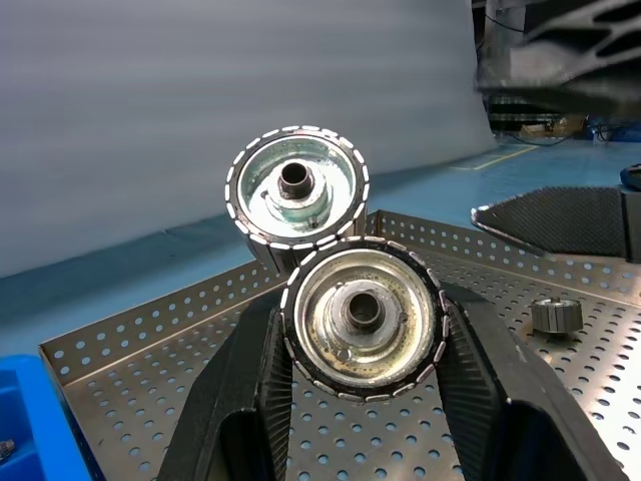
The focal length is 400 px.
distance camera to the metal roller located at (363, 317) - 8.2 cm
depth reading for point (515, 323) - 33.3 cm
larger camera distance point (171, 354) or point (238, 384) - Point (171, 354)
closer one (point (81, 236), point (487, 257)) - Point (487, 257)
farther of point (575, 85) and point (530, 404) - Point (575, 85)
